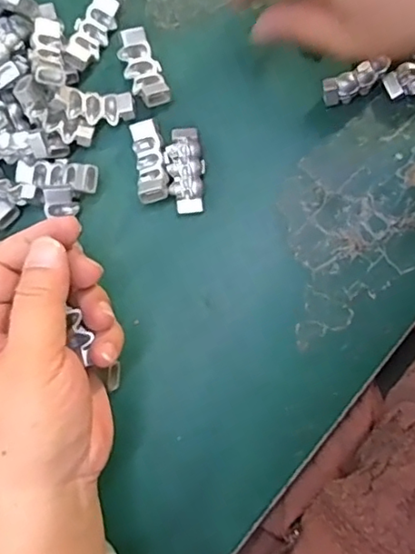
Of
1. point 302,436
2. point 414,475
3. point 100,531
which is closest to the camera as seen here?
point 414,475

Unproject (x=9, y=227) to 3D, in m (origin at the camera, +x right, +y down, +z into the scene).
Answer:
(-0.111, -0.028, 0.323)

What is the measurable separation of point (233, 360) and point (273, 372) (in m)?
0.02

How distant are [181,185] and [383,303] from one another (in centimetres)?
12.9

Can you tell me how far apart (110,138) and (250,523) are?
22.2cm

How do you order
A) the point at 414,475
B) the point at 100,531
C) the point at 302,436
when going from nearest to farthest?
the point at 414,475 → the point at 100,531 → the point at 302,436

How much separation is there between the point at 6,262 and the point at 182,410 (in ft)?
0.40

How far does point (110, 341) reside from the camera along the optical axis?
265mm

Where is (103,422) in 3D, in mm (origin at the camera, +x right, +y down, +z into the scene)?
(-47, 66, 264)

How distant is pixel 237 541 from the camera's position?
0.30 m

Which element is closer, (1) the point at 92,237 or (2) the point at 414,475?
(2) the point at 414,475

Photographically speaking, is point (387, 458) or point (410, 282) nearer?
point (387, 458)

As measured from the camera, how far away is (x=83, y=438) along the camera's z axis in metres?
0.24

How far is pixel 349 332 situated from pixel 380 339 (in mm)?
17

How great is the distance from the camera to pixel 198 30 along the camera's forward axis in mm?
336

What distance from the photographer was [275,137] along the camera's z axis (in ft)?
1.06

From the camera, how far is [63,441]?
23.0 cm

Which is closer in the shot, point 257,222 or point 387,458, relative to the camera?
point 387,458

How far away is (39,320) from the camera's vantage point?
0.751ft

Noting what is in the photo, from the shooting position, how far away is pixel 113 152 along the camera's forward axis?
0.33 m

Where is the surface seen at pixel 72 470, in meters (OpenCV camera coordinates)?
(-0.055, 0.079, 0.239)

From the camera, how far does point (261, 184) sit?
0.32 metres

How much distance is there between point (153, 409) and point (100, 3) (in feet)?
0.77
